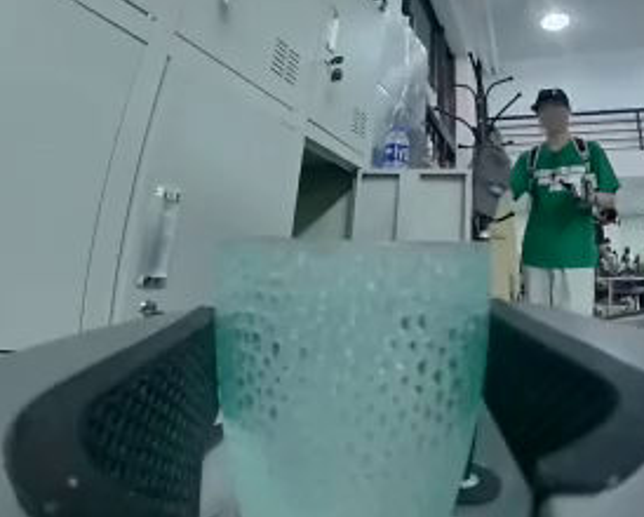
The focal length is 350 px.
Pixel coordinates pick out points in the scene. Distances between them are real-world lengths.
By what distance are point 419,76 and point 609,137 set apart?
5483 millimetres

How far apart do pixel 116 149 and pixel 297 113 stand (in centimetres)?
31.8

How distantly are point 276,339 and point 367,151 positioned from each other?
77.3 cm

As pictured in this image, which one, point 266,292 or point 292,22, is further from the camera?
point 292,22

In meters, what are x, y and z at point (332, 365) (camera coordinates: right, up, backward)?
(0.002, -0.024, -0.082)

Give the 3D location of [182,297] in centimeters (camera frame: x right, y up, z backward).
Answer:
(-15.9, -4.9, -40.9)

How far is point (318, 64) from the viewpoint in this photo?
577 mm

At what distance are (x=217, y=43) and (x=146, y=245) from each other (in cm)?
26.0

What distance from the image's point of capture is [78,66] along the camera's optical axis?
0.254 metres

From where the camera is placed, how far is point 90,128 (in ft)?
0.924

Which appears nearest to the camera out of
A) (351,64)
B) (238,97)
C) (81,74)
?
(81,74)

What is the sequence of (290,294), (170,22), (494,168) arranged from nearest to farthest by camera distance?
(290,294) < (170,22) < (494,168)

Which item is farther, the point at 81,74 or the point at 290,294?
the point at 81,74

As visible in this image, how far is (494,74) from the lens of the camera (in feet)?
16.812

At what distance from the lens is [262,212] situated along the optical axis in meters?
0.511

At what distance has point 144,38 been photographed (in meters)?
0.300

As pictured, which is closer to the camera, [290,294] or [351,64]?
[290,294]

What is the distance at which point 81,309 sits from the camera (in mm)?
310

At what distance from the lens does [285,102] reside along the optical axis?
0.516 metres

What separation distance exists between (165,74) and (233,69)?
110 mm

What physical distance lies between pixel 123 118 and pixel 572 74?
257.57 inches

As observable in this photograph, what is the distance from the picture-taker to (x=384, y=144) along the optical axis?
85.8 cm

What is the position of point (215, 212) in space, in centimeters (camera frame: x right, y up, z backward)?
(-13.3, 5.3, -43.3)
